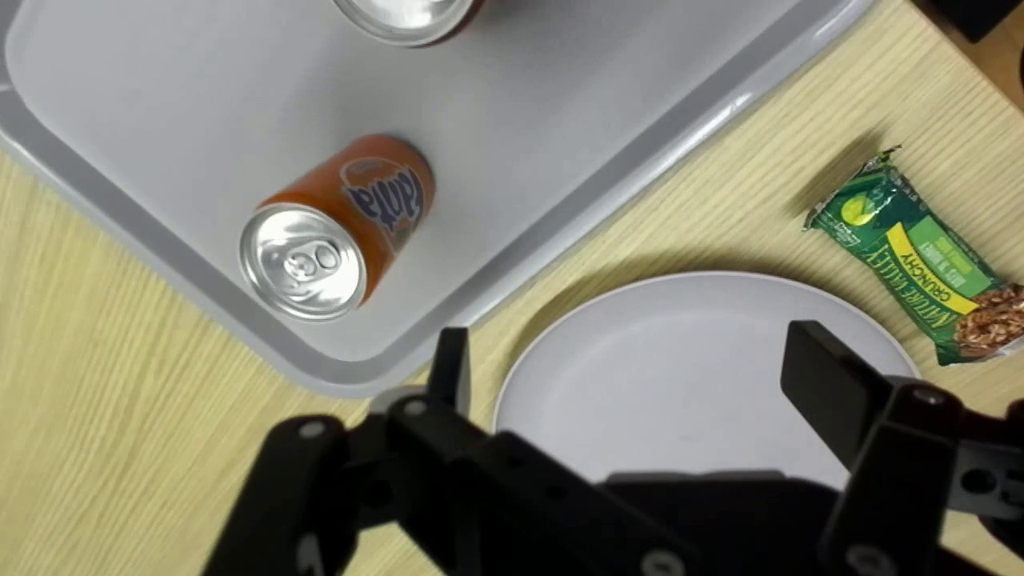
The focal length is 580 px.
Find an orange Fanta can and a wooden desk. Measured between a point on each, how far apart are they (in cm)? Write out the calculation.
Orange Fanta can: pixel (352, 211), depth ≈ 23.5 cm
Wooden desk: pixel (97, 384), depth ≈ 43.5 cm
Offset in the image plane ≈ 26.8 cm
Depth offset = 43.5 − 23.5 = 20.0 cm
Straight-line distance = √(offset in the image plane² + depth offset²) = √(26.8² + 20.0²) = 33.4 cm
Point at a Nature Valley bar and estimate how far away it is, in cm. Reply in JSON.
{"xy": [920, 256], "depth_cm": 28.3}
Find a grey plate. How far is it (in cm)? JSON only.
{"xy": [688, 384], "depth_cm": 36.2}
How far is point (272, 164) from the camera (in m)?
0.33
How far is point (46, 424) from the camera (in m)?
0.47
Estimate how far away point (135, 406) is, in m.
0.44
